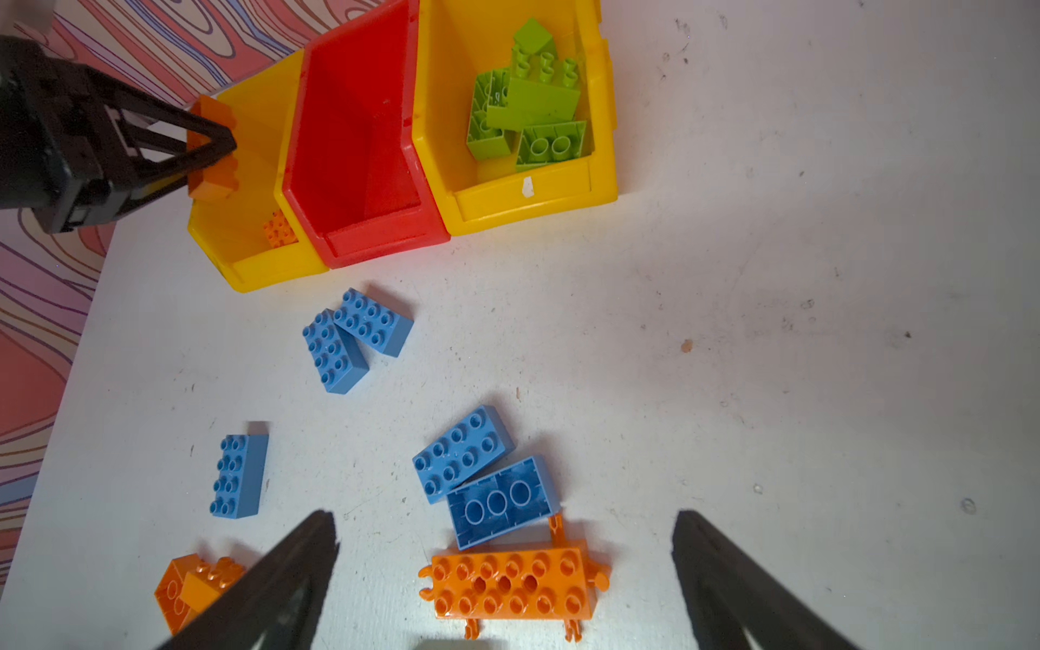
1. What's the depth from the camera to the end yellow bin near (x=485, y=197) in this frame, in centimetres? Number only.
25.3
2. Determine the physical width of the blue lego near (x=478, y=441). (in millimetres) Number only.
31
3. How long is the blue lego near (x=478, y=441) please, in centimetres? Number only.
6.7
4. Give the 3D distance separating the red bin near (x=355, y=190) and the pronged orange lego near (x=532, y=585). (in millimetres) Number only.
329
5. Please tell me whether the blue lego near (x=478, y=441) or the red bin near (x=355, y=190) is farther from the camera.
red bin
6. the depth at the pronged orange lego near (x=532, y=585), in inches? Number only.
8.2
